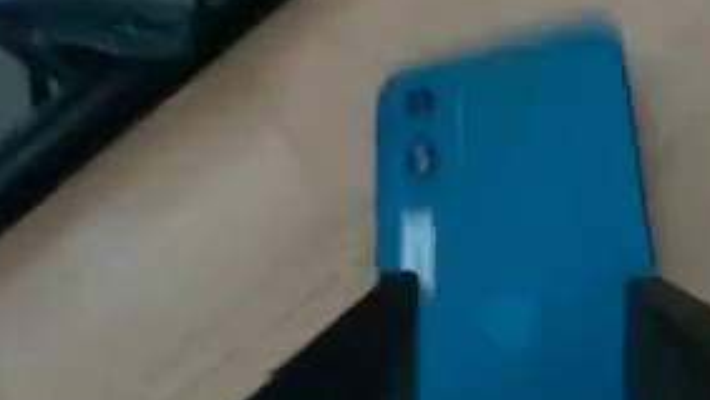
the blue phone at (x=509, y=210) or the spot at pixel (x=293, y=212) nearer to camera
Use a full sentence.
Between the spot at pixel (x=293, y=212) and the blue phone at (x=509, y=210), the nearer to the camera turns out to be the blue phone at (x=509, y=210).
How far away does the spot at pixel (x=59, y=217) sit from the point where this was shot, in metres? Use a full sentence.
The distance from the camera to the spot at pixel (x=59, y=217) is 0.320m.
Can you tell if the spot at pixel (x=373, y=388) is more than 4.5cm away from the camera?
Yes.
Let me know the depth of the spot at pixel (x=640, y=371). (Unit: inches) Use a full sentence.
Relative to the camera, the spot at pixel (x=640, y=371) sits at a depth of 3.6in.
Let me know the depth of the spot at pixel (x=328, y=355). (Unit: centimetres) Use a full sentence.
Relative to the camera, the spot at pixel (x=328, y=355) sits at a depth of 7.9cm.
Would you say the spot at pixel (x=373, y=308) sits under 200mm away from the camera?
Yes.
